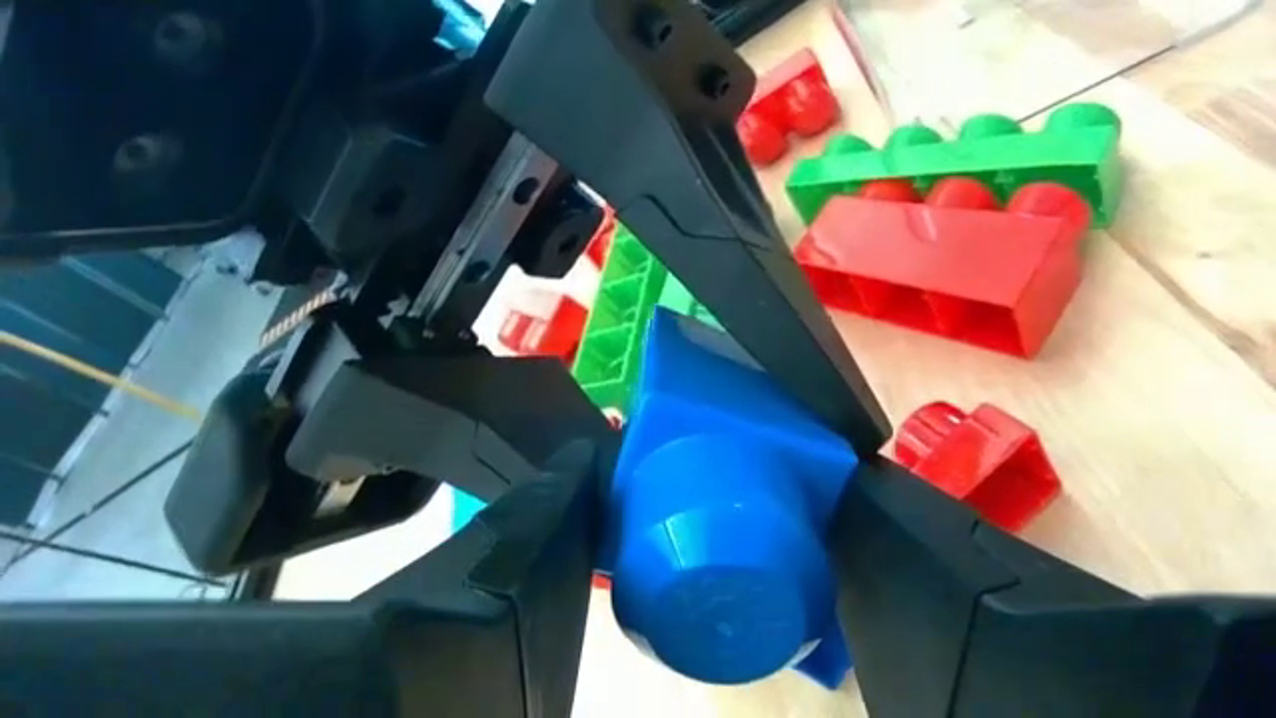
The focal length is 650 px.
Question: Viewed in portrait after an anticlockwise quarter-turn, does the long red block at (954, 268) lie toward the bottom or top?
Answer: top

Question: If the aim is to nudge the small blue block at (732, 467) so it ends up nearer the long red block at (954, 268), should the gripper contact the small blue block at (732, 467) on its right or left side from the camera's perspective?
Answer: left

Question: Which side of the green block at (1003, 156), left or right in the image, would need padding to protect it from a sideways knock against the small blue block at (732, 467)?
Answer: left

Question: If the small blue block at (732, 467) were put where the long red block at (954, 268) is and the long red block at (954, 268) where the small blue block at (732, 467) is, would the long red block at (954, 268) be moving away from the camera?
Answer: no

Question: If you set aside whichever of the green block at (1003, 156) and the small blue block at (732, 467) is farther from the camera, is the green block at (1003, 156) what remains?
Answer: no

